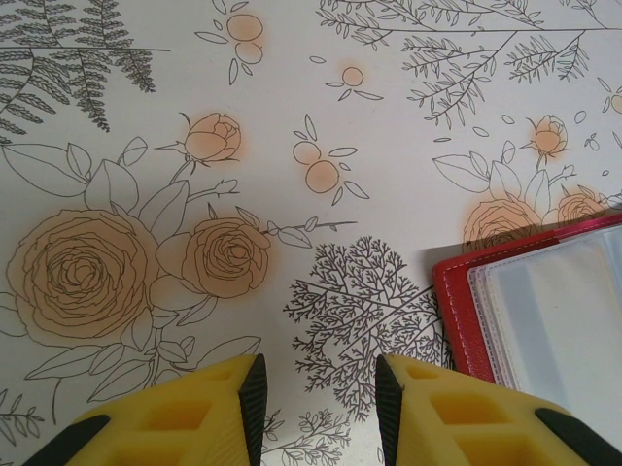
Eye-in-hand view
Measured left/right from the fingertips, the red card holder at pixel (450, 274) sits 45 mm right.
From the lens, the red card holder is about 132 mm away.
